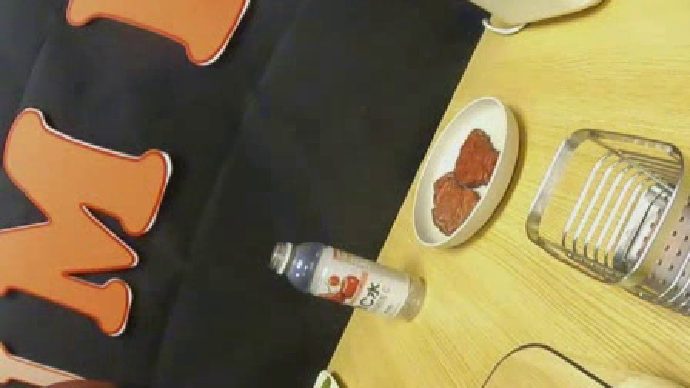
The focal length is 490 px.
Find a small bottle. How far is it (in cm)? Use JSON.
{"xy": [328, 273], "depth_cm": 56.3}
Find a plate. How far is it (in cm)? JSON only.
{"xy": [487, 116], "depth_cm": 59.2}
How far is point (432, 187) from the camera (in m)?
0.68
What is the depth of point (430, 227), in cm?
64.2
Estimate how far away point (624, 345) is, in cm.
29.7
